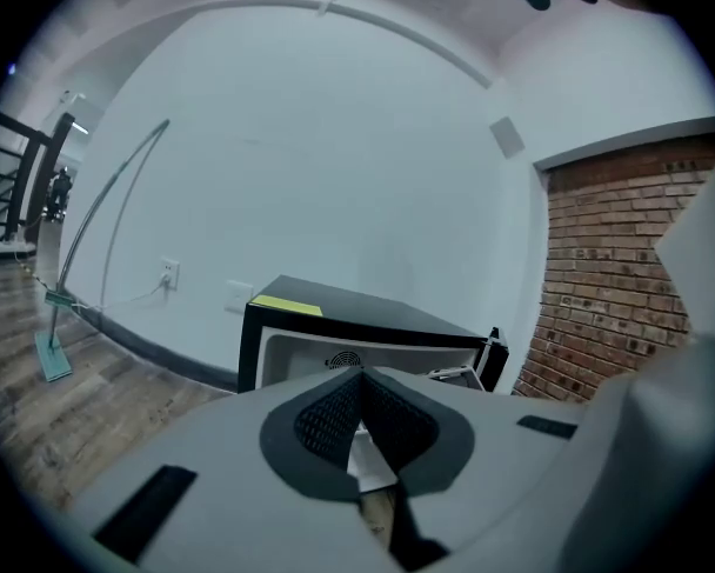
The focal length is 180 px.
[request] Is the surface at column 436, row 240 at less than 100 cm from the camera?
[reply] yes
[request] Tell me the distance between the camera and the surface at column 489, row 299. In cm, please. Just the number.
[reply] 74.9
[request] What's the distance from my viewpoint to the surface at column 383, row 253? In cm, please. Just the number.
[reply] 59.1
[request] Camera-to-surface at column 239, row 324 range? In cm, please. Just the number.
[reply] 51.4
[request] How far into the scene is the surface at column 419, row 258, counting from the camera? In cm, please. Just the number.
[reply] 62.5
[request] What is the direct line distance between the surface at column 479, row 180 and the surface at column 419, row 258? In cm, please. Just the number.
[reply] 54.0
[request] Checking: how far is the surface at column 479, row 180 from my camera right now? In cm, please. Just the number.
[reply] 67.2
